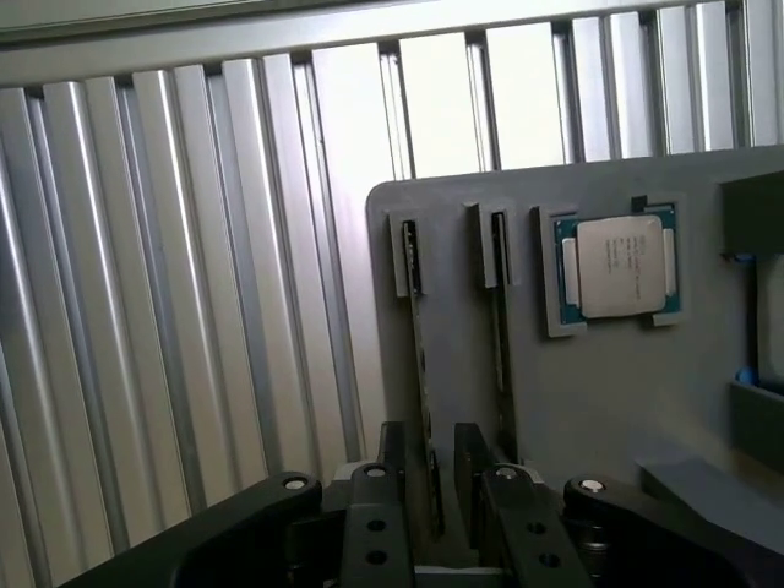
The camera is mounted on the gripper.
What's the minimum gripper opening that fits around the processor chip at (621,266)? 3.7 centimeters
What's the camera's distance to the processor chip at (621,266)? 20.6 centimeters
